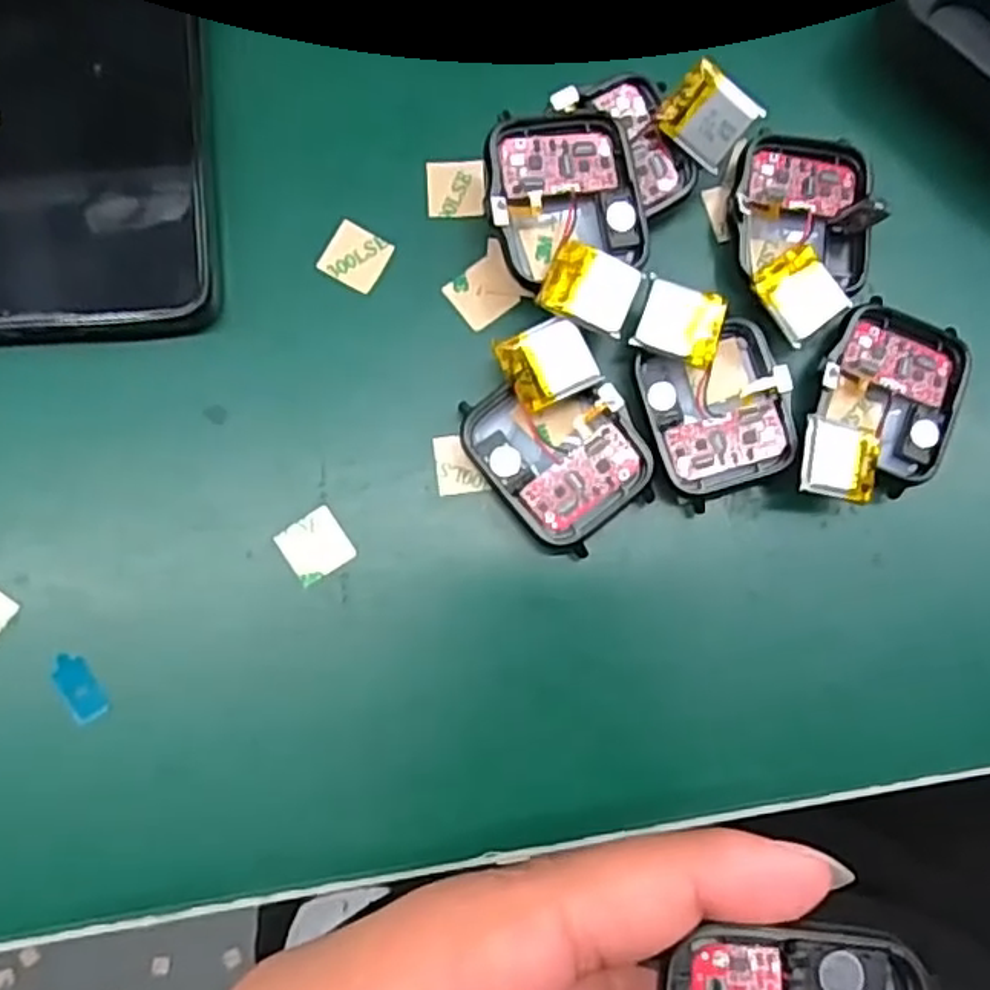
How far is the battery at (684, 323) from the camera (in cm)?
22.3
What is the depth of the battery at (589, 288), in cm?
20.9
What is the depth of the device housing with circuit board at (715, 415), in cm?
22.6
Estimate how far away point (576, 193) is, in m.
0.212
